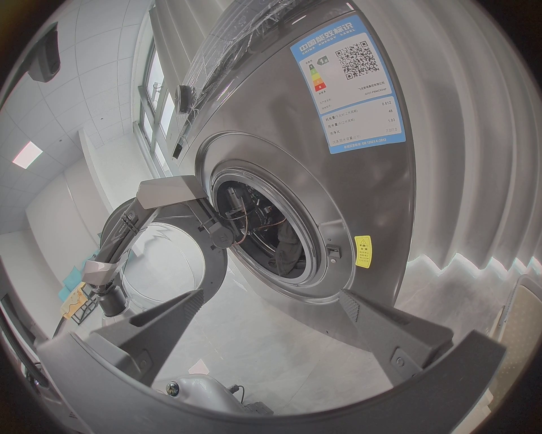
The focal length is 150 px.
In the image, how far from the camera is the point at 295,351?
42.2cm

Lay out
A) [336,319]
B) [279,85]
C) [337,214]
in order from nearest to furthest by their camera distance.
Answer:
1. [279,85]
2. [337,214]
3. [336,319]

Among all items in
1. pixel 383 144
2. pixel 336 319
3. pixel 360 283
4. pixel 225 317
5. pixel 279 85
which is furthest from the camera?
pixel 225 317

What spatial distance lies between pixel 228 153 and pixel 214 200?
0.180 metres

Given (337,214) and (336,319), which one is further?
(336,319)

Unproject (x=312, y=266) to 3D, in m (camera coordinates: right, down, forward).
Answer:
(0.076, 0.092, 0.258)

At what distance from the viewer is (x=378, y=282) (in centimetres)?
16.6

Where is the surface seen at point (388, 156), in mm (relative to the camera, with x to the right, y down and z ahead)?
(95, -49, 93)

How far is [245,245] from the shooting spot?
1.553ft

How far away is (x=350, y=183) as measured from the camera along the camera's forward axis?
0.426 ft

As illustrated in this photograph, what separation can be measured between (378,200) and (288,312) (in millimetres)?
614

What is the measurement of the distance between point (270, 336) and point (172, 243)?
53.0cm

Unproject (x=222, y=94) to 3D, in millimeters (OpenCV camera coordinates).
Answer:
(-66, -165, 157)

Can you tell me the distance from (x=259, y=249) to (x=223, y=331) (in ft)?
1.675

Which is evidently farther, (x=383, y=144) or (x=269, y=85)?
(x=269, y=85)

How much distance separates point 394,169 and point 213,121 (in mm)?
248

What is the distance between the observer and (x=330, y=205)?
0.530 feet

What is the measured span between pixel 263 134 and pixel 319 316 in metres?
0.459

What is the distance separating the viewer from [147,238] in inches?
14.14

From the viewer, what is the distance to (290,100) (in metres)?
0.118

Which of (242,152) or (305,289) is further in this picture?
(305,289)

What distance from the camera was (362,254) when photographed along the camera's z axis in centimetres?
16.3

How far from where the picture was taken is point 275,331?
1.731 feet
